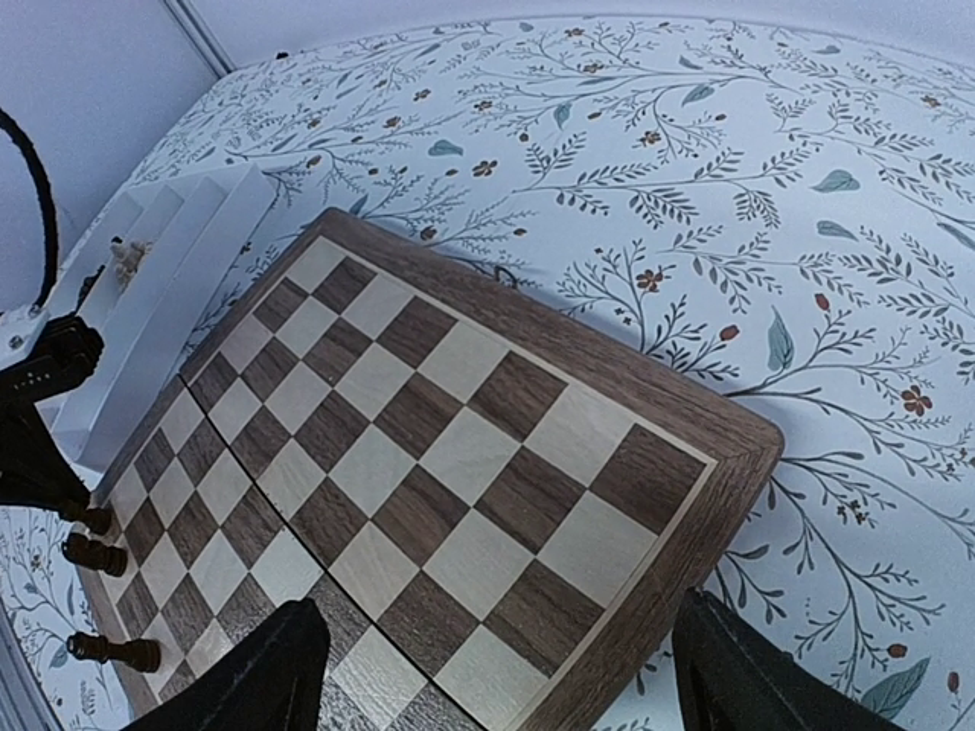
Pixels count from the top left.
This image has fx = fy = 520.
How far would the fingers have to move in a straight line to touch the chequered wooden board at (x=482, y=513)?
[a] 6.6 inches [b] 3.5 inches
b
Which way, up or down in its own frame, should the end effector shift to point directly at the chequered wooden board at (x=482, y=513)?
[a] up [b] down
b
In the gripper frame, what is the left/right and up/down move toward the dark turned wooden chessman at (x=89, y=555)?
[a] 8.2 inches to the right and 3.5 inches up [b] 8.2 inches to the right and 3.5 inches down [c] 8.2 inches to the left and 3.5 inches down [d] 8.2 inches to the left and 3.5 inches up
c
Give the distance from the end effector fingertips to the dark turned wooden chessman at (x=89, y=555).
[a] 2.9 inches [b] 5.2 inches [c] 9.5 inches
c
